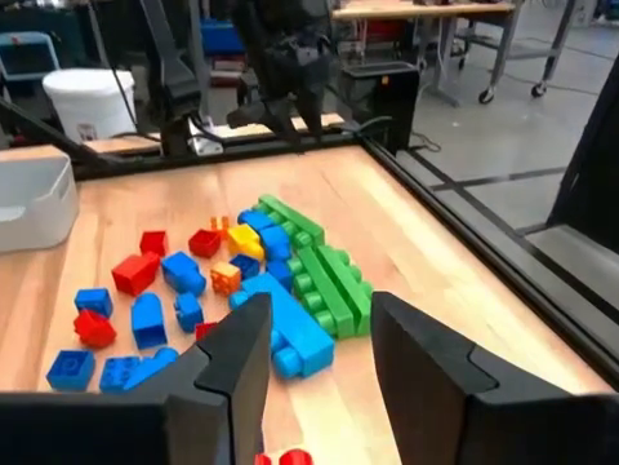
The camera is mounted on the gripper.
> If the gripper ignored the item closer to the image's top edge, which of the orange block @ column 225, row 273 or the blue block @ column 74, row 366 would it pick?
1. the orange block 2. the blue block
2.
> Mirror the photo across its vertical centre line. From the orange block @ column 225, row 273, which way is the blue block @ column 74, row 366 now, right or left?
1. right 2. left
1.
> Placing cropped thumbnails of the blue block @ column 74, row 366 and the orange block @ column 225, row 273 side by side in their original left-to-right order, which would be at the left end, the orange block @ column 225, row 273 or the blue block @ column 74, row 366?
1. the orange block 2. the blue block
2.
